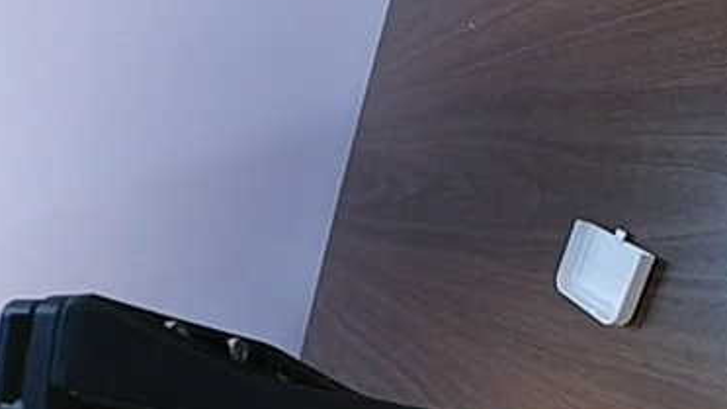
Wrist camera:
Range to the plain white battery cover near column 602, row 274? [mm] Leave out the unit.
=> 301
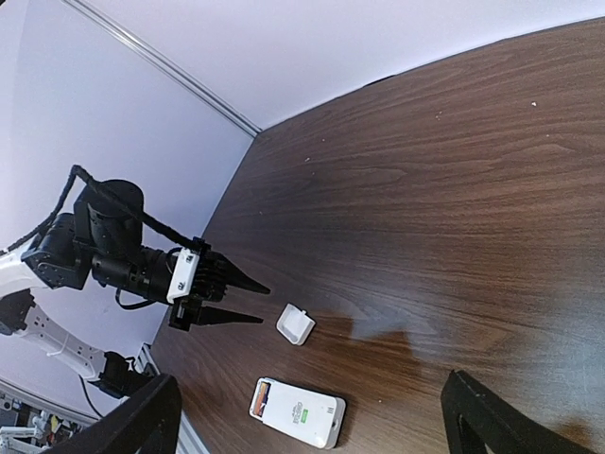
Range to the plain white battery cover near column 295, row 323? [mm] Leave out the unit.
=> 394
